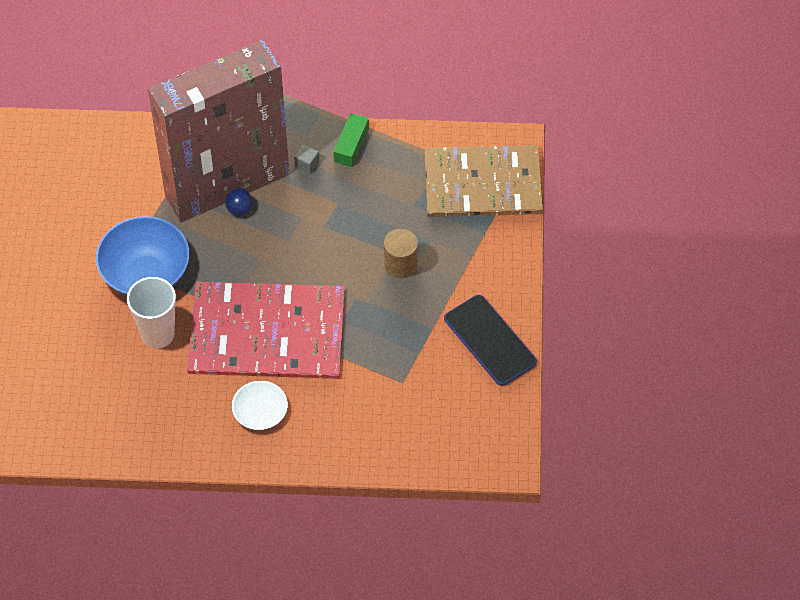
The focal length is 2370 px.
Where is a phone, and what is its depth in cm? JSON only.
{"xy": [490, 340], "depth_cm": 354.5}
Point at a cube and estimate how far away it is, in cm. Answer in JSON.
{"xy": [306, 159], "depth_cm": 369.0}
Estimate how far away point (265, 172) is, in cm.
367.0
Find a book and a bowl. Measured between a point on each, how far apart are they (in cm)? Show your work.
Book: pixel (483, 181), depth: about 368.8 cm
Bowl: pixel (259, 405), depth: about 349.4 cm
Offset across the image: about 47.8 cm
Depth offset = 368.8 - 349.4 = 19.4 cm
Total distance = sqrt(offset across the image^2 + depth offset^2) = sqrt(47.8^2 + 19.4^2) = 51.6 cm
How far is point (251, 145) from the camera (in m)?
3.592
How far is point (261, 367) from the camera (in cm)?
351.9
